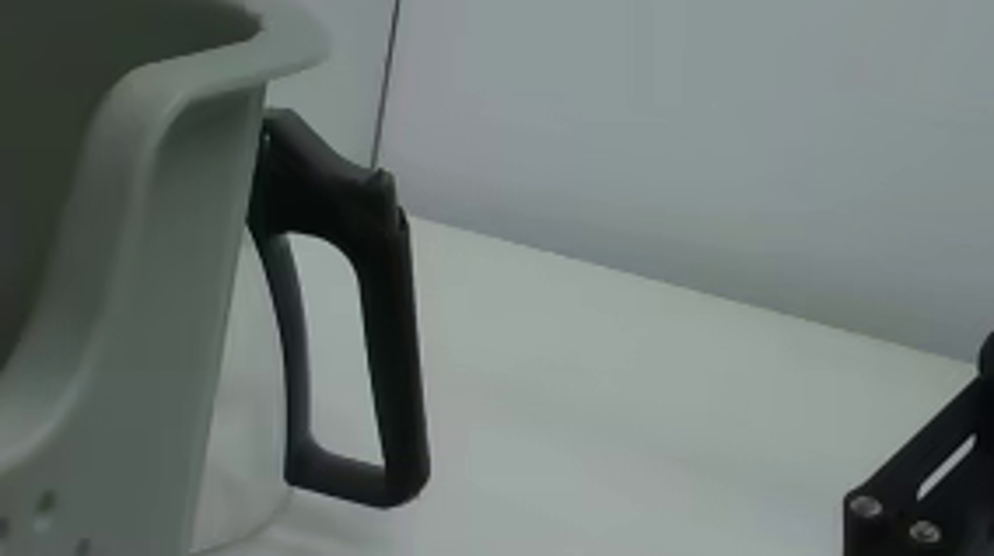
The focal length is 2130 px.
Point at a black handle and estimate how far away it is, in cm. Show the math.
Pixel: (313, 190)
Edge pixels: (315, 136), (368, 506)
Apparent span = √((368 − 315)² + (506 − 136)²) = 374 px
True span ≈ 10.5 cm
Distance = focal length × true span / apparent span = 2130 × 10.5 / 374 = 59.8 cm
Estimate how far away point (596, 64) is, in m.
0.939
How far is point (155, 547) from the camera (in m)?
0.297
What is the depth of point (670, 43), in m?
0.928
